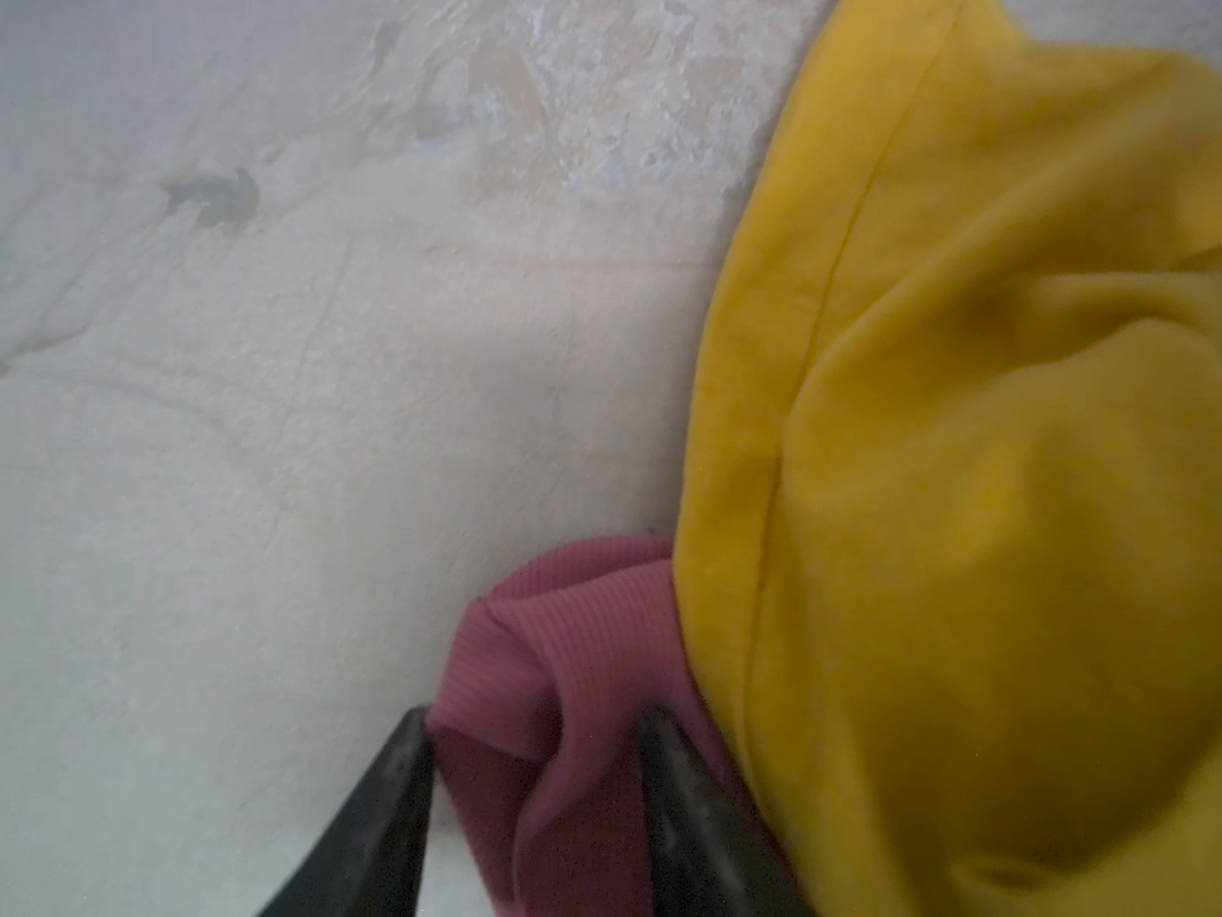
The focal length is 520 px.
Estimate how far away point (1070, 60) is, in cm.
12.7
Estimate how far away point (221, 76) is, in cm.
13.3
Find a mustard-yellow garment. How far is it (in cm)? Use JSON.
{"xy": [972, 183], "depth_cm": 12.2}
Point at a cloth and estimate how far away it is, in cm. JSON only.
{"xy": [565, 654], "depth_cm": 8.6}
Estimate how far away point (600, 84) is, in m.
0.141
